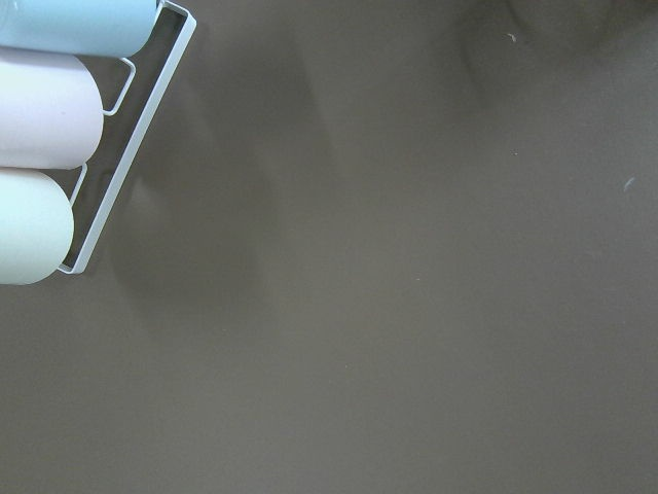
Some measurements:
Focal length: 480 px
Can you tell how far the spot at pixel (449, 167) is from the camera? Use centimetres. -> The spot at pixel (449, 167) sits about 34.9 cm away.
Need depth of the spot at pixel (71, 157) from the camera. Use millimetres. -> About 263 mm.
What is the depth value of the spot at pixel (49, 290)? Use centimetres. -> 38.8 cm from the camera.
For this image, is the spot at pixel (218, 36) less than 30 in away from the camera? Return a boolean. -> true
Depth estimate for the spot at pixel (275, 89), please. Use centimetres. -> Close to 36.2 cm.
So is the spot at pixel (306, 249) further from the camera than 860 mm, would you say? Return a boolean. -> false
